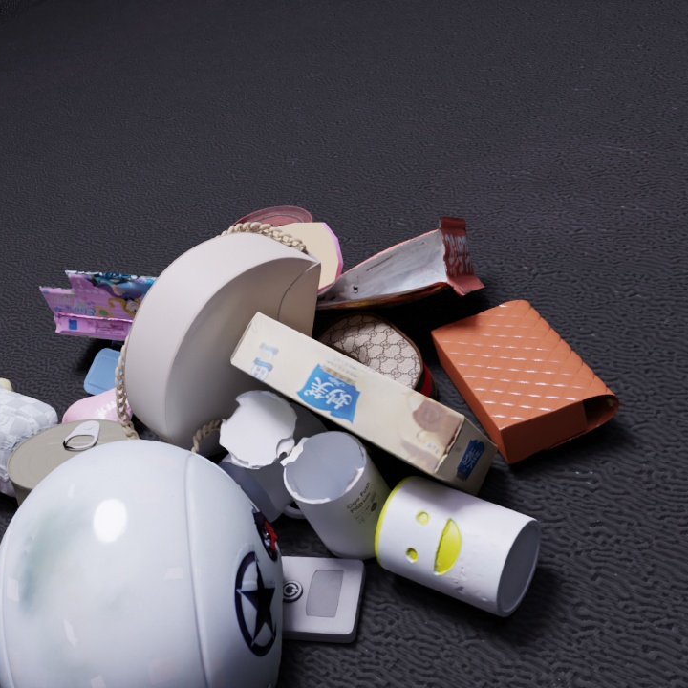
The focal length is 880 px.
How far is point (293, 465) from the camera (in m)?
0.729
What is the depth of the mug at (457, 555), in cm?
70.3
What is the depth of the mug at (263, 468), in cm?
83.2
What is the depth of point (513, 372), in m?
0.813
